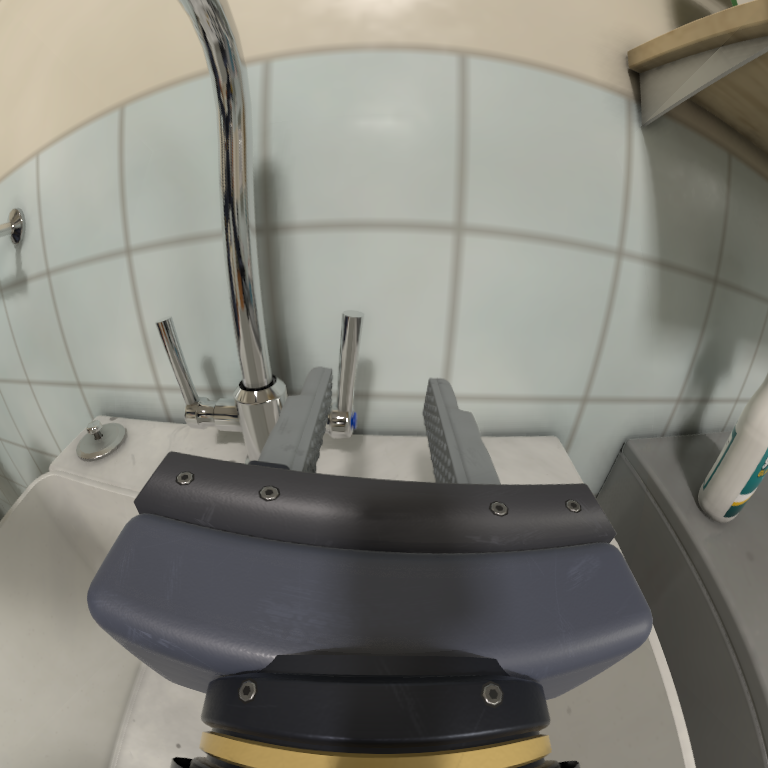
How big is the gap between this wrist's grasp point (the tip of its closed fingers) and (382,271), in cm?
13.3

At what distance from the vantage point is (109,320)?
0.920 feet

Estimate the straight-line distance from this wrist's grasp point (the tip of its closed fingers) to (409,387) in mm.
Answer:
148

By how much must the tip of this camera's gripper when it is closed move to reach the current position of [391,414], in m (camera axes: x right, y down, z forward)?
(0.009, 0.026, 0.161)

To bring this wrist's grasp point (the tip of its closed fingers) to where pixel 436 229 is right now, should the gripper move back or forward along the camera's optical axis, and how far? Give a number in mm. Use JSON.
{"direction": "forward", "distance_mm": 78}

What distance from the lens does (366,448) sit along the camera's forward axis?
1.018 feet

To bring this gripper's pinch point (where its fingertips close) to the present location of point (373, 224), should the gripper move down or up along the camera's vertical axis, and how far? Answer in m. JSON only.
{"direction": "up", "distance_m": 0.124}

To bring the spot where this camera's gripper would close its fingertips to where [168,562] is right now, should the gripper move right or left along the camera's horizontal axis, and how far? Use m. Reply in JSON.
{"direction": "left", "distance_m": 0.036}

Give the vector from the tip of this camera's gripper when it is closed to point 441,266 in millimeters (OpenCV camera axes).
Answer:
(47, -95, 92)

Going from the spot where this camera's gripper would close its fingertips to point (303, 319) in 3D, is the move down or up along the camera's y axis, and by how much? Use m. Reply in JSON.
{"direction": "up", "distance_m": 0.058}

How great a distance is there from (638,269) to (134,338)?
0.500 metres

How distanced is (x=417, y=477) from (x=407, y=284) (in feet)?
0.517

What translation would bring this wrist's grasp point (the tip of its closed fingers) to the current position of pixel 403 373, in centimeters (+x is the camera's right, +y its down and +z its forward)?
(2.0, -1.3, 13.9)

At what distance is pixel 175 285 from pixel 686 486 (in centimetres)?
54.7

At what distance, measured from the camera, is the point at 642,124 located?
173 mm

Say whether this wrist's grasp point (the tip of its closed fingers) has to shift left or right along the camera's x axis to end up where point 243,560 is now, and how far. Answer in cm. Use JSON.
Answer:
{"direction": "left", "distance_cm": 2.2}

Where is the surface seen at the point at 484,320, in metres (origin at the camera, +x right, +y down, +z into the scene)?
(0.084, -0.053, 0.276)

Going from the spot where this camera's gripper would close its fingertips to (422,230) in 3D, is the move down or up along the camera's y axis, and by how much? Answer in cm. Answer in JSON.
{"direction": "up", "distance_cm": 12.0}

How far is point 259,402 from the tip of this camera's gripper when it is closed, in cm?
11.2

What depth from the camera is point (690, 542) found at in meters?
0.200
